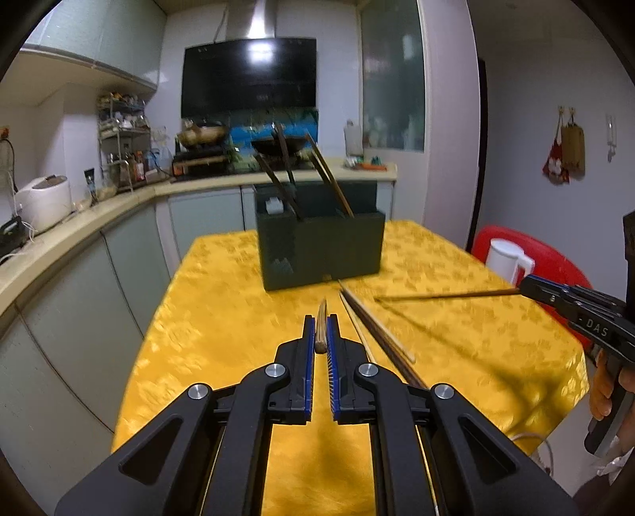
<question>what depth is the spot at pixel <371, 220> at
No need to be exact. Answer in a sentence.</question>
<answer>The photo places the spot at pixel <371, 220> at a depth of 384 millimeters.</answer>
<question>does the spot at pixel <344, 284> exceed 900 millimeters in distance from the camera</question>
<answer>Nope.</answer>
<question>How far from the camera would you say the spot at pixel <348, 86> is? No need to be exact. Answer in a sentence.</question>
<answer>The distance from the camera to the spot at pixel <348, 86> comes out to 1350 millimeters.</answer>
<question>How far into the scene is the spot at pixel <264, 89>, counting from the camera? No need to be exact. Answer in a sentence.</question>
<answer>The spot at pixel <264, 89> has a depth from the camera of 1173 millimeters.</answer>
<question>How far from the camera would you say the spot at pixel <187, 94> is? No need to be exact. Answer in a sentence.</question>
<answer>From the lens, the spot at pixel <187, 94> is about 1066 millimeters away.</answer>
